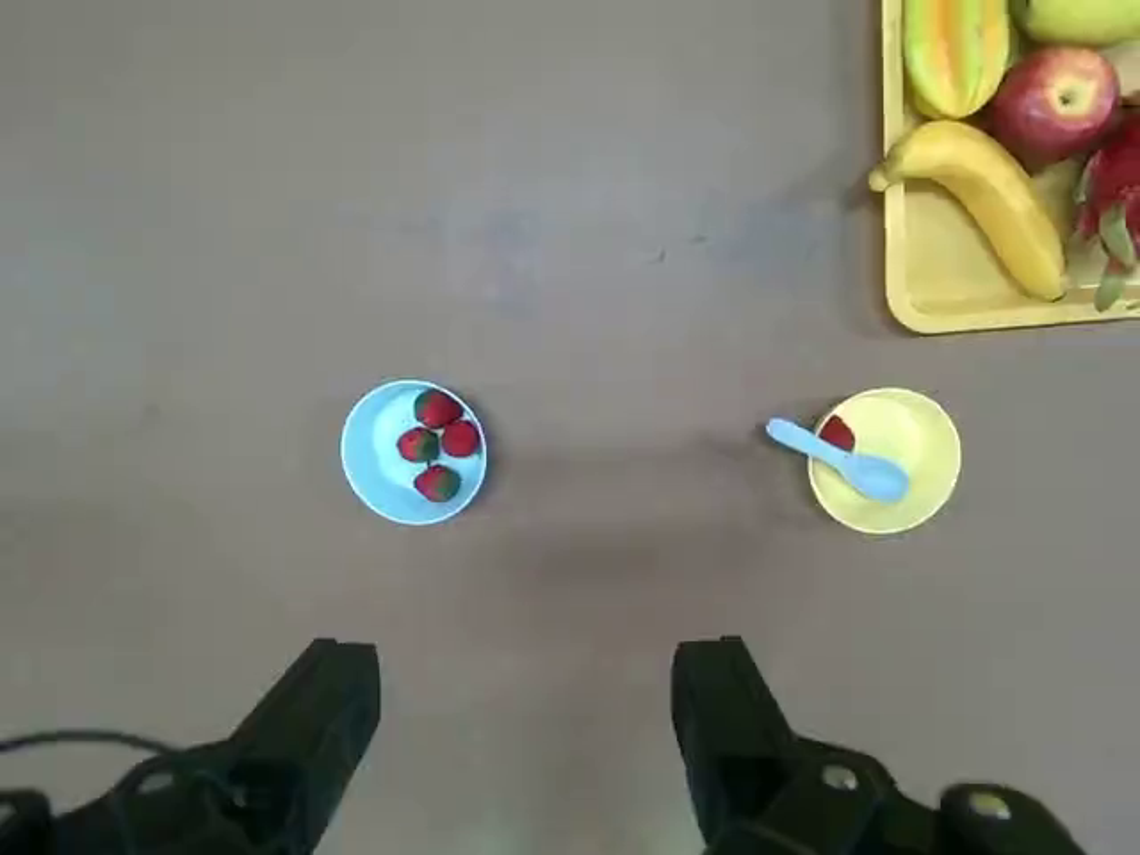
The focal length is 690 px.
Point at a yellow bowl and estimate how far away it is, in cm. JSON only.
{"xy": [900, 426], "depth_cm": 57.6}
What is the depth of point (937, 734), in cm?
63.5
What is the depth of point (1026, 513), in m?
0.60
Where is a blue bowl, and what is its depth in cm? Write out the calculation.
Pixel: (378, 472)
Opposite edges: (413, 380), (413, 524)
Span in the image = 524 - 380 = 144 px
Real span: about 12.0 cm
Depth = focal length * real span / span in the image = 690 * 12.0 / 144 = 57.5 cm
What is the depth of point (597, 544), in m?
0.61
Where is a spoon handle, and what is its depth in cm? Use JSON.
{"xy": [786, 431], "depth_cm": 54.1}
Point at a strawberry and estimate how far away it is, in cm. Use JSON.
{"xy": [437, 481], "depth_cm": 56.5}
